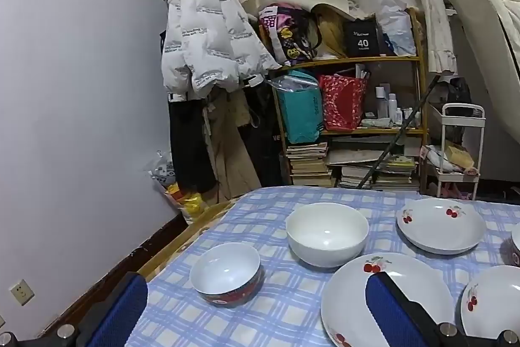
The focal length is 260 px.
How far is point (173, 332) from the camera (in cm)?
34.0
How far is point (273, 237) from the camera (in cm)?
51.0
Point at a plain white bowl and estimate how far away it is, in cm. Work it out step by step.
Location: (324, 234)
Edge pixels: (287, 235), (367, 235)
Size in the image = 367 - 287 = 80 px
Physical size: about 13.4 cm
Depth = focal length * physical size / size in the image = 260 * 13.4 / 80 = 43.5 cm
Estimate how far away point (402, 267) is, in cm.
34.8
